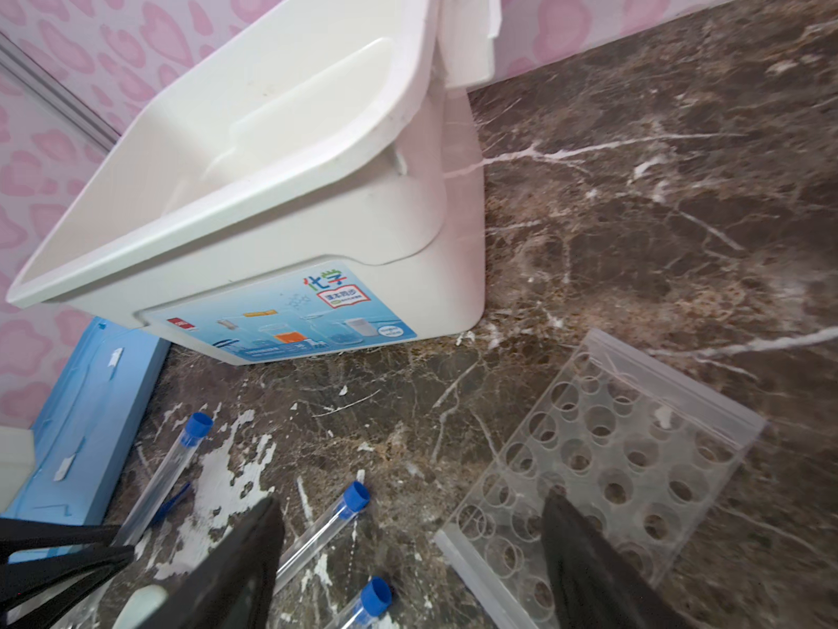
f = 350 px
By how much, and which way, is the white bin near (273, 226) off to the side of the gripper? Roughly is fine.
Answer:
Left 0.06m.
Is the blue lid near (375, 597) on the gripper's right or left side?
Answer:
Left.
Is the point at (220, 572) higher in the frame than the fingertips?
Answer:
No.
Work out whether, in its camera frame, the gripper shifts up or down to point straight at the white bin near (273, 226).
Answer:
Up.
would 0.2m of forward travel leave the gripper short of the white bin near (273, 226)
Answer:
No.
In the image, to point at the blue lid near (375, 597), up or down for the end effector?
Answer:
Down.
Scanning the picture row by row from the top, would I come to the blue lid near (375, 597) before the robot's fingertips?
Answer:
No.
